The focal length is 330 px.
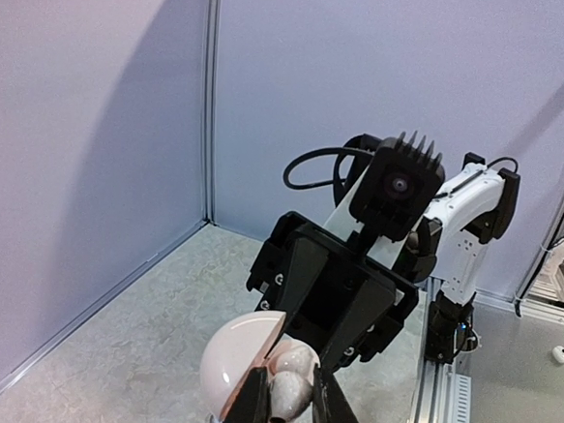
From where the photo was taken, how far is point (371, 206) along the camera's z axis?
0.548ft

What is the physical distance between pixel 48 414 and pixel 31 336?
18.6 cm

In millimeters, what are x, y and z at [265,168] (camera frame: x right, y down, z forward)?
(-49, -125, 966)

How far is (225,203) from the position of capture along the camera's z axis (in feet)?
3.563

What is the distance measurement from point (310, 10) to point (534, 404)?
107.3cm

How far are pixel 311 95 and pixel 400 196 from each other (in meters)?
0.722

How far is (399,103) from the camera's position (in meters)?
0.734

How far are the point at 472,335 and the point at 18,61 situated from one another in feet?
3.620

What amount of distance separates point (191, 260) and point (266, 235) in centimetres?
28.3

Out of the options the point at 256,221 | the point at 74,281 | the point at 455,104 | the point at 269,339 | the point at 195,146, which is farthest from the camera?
the point at 256,221

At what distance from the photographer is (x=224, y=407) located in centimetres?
9.3

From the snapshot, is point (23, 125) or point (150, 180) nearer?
point (23, 125)

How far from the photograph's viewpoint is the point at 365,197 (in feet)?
0.547

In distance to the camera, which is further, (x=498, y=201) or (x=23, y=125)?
(x=23, y=125)

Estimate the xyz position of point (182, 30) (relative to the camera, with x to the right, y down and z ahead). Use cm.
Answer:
(-26.0, -46.8, 74.2)

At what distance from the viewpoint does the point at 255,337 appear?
10.5cm

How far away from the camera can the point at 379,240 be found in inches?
7.57

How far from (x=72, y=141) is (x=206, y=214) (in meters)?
0.600

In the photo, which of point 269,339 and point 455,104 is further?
point 455,104

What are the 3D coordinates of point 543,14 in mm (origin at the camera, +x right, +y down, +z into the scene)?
(589, -449, 487)

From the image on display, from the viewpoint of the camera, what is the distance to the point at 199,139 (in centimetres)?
97.0

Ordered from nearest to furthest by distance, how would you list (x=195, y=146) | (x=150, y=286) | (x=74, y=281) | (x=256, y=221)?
(x=74, y=281) → (x=150, y=286) → (x=195, y=146) → (x=256, y=221)

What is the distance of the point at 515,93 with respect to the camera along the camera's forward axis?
0.599 metres
